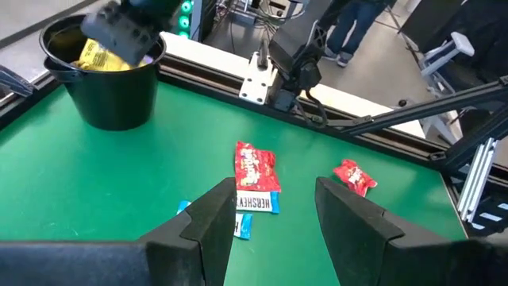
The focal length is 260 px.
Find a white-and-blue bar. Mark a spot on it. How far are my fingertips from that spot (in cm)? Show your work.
Where the fingertips would meet: at (279, 190), depth ~ 11.0 cm
White-and-blue bar: at (254, 202), depth ~ 35.7 cm
Forward = object depth - fingertip depth = 35.7 - 11.0 = 24.7 cm
Right of the fingertips ~ -1.2 cm
Down from the fingertips ~ 6.0 cm
Distance = sqrt(forward**2 + right**2 + down**2) = sqrt(24.7**2 + (-1.2)**2 + 6.0**2) = 25.4 cm
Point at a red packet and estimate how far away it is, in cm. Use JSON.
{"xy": [254, 168], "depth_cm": 39.0}
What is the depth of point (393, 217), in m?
0.070
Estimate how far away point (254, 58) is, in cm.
60.0
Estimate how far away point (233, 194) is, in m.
0.091
